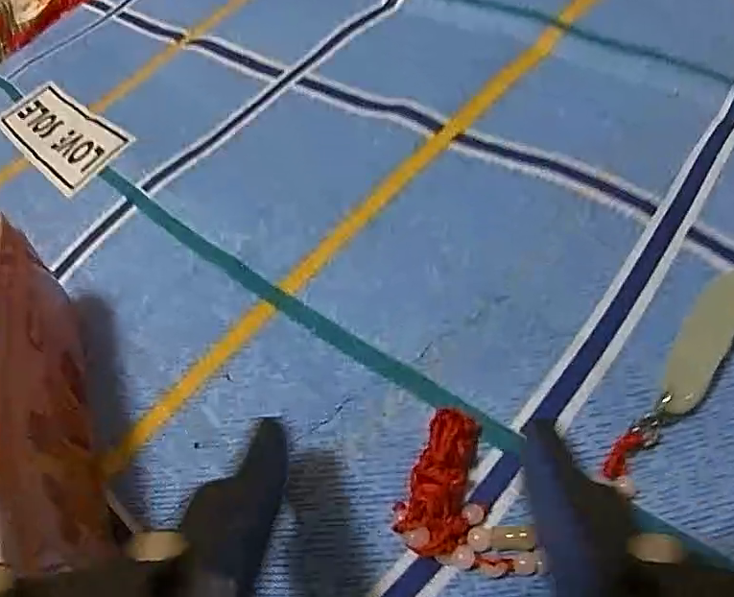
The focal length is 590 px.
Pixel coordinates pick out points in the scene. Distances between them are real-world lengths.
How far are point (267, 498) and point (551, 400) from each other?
0.068 meters

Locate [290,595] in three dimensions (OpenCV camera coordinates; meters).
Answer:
(-0.017, 0.064, 0.115)

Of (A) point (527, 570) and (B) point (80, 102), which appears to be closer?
(A) point (527, 570)

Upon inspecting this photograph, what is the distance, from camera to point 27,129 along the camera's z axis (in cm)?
24.5

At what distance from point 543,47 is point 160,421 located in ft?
0.607

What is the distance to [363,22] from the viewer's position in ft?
0.778

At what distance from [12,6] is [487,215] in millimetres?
428

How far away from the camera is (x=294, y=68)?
8.98 inches

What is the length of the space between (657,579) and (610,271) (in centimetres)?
9.3

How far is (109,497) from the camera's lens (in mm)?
137

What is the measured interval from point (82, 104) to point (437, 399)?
0.730 ft

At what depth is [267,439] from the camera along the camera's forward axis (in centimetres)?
11.6

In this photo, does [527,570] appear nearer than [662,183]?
Yes

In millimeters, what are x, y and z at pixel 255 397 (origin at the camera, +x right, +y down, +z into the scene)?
(-28, 25, 146)

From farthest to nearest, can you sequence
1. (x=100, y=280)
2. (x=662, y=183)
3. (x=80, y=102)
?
(x=80, y=102) > (x=100, y=280) > (x=662, y=183)

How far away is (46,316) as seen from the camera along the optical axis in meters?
0.142

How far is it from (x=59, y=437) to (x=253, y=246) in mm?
81

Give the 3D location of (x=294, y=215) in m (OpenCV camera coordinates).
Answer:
(-0.023, -0.025, 0.180)

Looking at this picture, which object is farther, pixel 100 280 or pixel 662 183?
pixel 100 280

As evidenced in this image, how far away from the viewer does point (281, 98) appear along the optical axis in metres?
0.218

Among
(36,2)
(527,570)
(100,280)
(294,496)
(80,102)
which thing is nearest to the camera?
(527,570)

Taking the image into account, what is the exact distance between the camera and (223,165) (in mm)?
202

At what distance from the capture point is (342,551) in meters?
0.119
